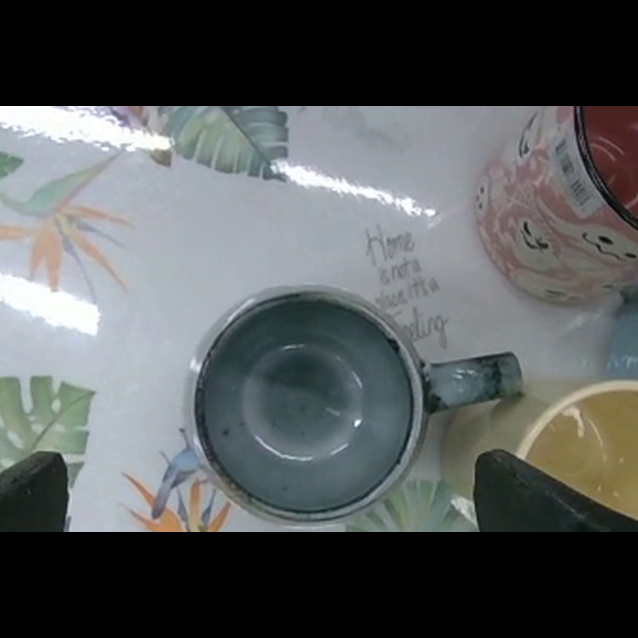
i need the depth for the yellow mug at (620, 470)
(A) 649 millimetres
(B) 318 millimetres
(B) 318 millimetres

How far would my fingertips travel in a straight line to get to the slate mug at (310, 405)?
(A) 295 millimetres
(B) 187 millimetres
(B) 187 millimetres

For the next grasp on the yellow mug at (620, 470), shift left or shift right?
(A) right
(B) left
(A) right

